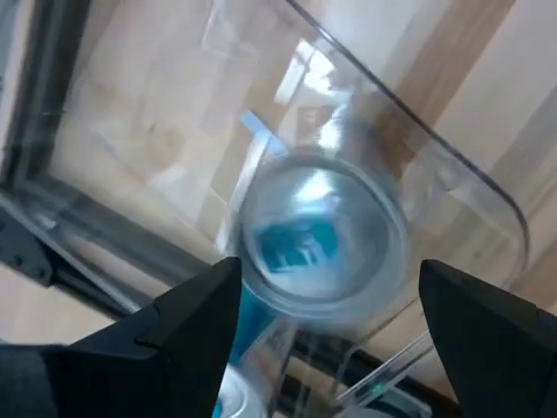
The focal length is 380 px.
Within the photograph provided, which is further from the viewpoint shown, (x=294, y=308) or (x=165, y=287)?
(x=165, y=287)

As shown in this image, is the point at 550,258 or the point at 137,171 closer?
the point at 550,258

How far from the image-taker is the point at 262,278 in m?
0.108

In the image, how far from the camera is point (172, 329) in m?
0.066

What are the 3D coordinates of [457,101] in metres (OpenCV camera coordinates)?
(0.104, -0.062, 0.212)

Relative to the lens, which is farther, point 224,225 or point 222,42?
point 224,225

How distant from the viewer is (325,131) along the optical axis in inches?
9.25

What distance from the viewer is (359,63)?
0.716ft

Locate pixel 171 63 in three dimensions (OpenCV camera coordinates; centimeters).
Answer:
(-6.8, -9.3, 24.3)

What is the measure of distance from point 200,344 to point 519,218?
0.735ft

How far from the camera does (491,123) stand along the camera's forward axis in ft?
0.694

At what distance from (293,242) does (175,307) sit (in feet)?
0.134

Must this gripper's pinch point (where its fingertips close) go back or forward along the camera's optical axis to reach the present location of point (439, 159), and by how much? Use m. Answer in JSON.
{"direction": "forward", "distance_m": 0.116}

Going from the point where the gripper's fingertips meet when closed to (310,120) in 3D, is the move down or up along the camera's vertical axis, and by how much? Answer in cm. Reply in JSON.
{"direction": "up", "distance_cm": 7.5}

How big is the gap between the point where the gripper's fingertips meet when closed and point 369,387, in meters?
0.198

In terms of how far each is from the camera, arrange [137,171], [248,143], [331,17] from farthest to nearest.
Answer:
[137,171] > [248,143] > [331,17]

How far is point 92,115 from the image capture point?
10.52 inches

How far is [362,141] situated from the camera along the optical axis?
9.10 inches

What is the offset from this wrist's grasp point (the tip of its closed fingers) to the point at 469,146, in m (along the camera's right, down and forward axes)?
(0.098, -0.057, 0.110)

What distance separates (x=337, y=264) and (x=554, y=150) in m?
0.184

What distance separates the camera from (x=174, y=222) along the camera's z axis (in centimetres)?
28.1

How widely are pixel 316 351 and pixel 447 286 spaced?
20.5 cm

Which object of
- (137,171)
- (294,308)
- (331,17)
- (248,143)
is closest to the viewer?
(294,308)

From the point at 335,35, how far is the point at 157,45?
0.113m

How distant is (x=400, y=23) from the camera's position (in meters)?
0.207

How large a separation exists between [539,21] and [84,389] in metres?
0.249

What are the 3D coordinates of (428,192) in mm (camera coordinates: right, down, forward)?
(95, -11, 232)
